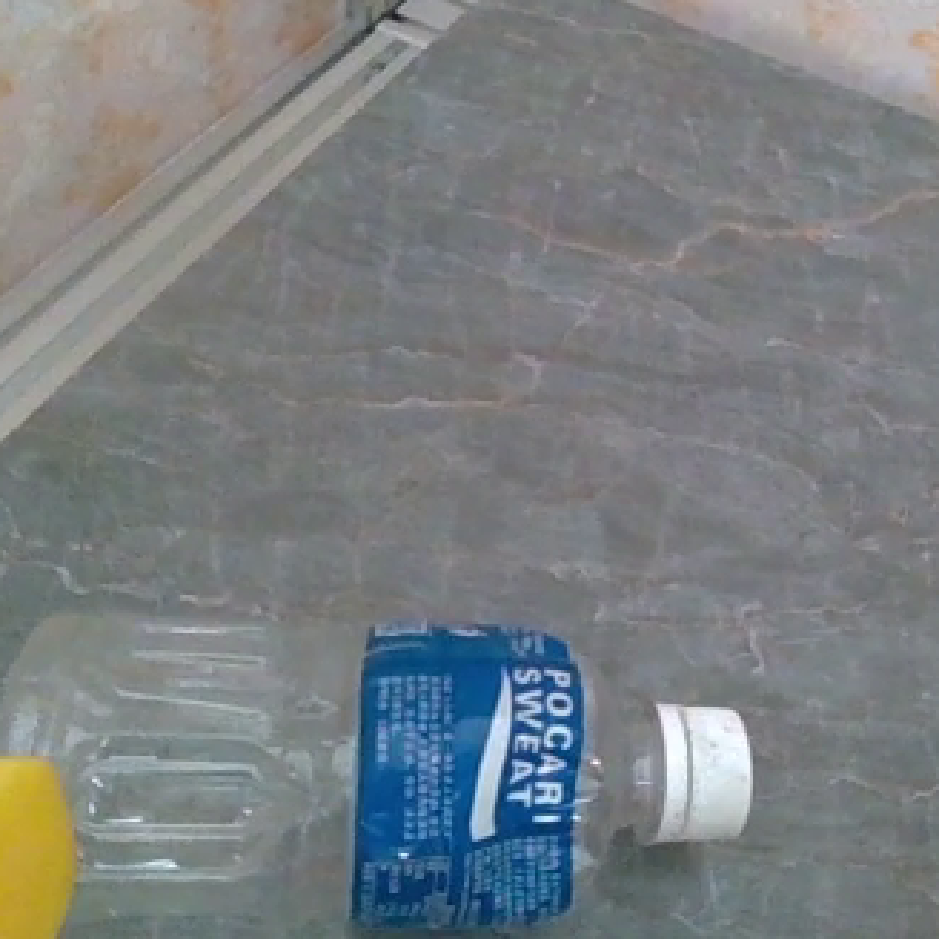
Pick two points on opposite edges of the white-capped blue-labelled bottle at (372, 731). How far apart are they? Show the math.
True span ≈ 6.0 cm
Edge pixels: (367, 923), (376, 625)
Span in pixels = √((376 - 367)² + (923 - 625)²) = 298 px
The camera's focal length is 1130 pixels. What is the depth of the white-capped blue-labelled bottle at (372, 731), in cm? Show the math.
Depth = focal length · true span / span in pixels = 1130 · 6.0 / 298 = 22.8 cm
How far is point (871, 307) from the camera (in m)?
0.435
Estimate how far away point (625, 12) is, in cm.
54.7
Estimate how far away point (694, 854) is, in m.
0.286
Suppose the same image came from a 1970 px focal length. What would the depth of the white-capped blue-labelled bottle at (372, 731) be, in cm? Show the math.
Depth = focal length · true span / span in pixels = 1970 · 6.0 / 298 = 39.7 cm
